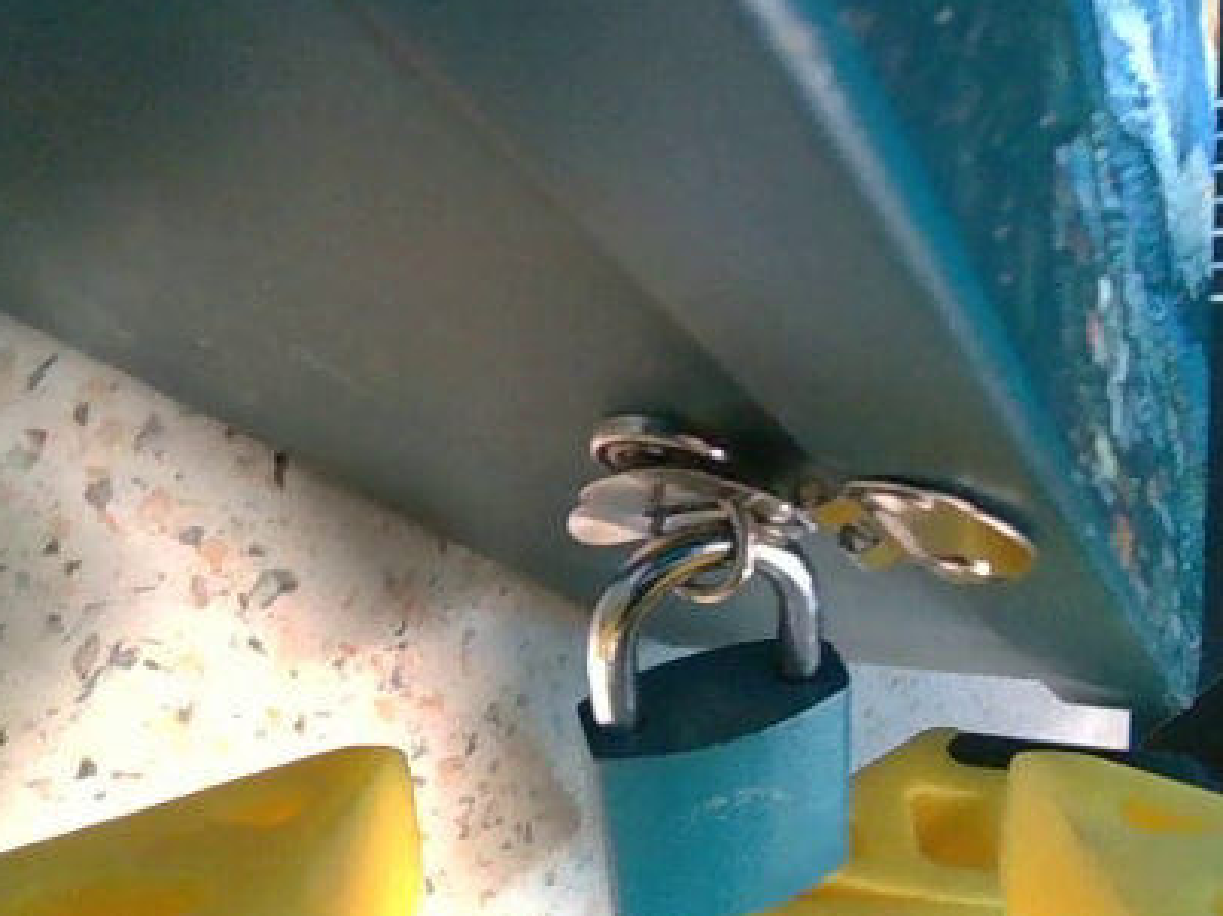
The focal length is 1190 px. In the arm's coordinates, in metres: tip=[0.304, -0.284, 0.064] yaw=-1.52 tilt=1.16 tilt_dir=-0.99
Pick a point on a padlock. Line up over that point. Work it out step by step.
Padlock: at (722, 780)
Going straight down, the gripper lands at: (605, 792)
Gap right in the image ~ 0.008 m
Gap up in the image ~ 0.001 m
Image right, in the arm's axes = (cos(yaw), sin(yaw)) = (cos(-1.52), sin(-1.52)) = (0.051, -0.999)
Image up, in the arm's axes = (-sin(yaw), cos(yaw)) = (0.999, 0.051)
Move = gap right * image right + gap up * image up = 0.008 * (0.051, -0.999) + 0.001 * (0.999, 0.051) = (0.001, -0.008) m
Target = tip + move = (0.304, -0.284) + (0.001, -0.008) = (0.305, -0.292) m
Length of the move = sqrt(0.001**2 + (-0.008)**2) = 0.008 m
Lined up already (within 0.02 m)? 0.008 < 0.02, so yes
